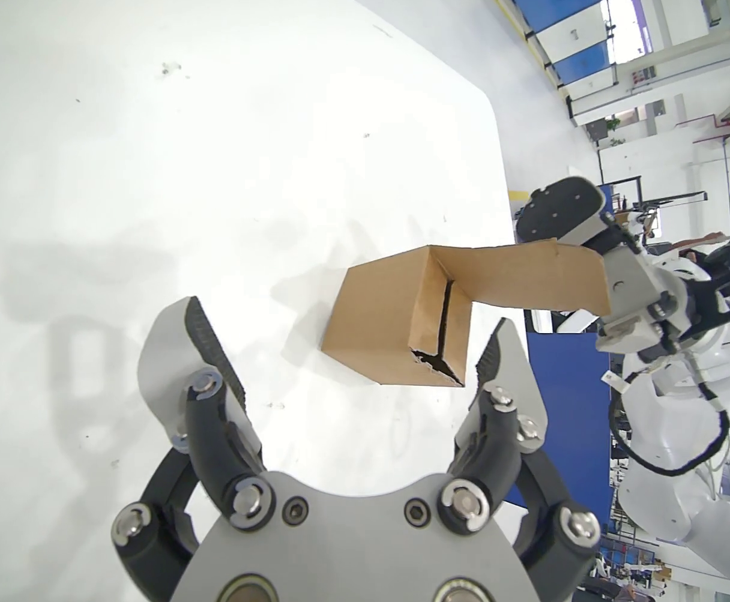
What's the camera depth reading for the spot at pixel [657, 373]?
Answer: approx. 277 mm
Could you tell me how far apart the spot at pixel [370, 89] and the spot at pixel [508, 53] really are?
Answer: approx. 4225 mm
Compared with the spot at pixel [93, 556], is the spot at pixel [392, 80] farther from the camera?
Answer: yes
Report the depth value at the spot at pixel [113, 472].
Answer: approx. 127 mm
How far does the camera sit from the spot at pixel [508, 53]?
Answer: approx. 3218 mm
